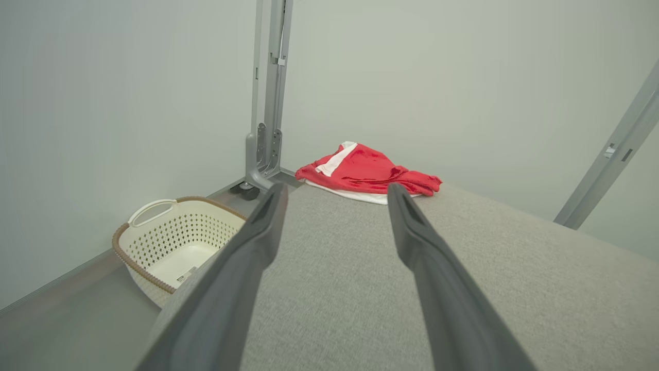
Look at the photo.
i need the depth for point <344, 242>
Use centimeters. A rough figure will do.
approximately 32 centimeters
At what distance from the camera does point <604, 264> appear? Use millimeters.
approximately 355 millimeters
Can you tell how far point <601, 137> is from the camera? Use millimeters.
approximately 604 millimeters
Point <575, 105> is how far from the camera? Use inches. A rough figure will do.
approximately 24 inches
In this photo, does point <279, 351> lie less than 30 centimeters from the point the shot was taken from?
yes
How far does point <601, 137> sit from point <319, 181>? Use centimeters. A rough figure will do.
approximately 73 centimeters
